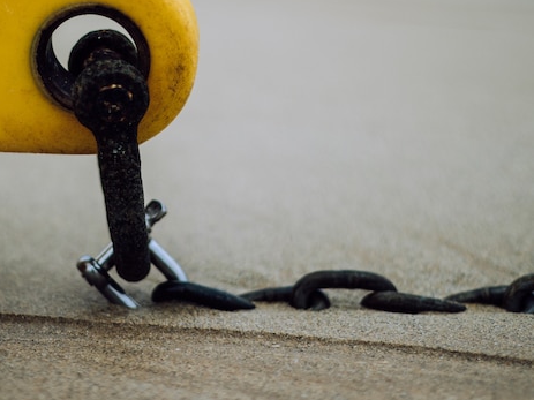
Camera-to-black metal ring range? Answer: about 71.3 centimetres
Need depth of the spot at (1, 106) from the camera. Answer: about 71.0 centimetres
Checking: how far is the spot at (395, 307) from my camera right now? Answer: about 71.5 centimetres
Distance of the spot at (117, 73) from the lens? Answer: about 66.5 centimetres
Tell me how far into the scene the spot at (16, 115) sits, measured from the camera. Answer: about 71.1 centimetres
